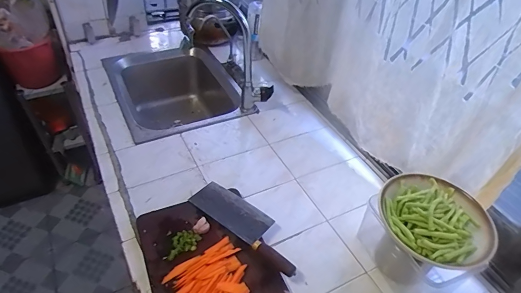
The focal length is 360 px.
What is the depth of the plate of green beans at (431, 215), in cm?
69.4
